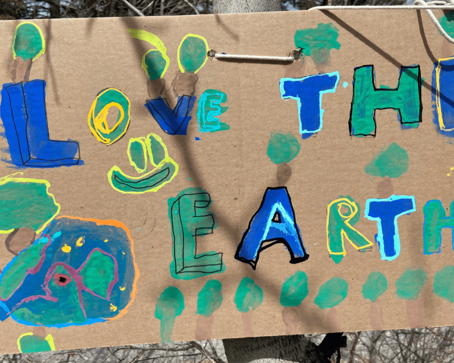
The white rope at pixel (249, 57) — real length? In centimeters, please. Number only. 18
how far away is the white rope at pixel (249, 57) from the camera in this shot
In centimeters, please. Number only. 102
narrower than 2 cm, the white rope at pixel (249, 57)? yes
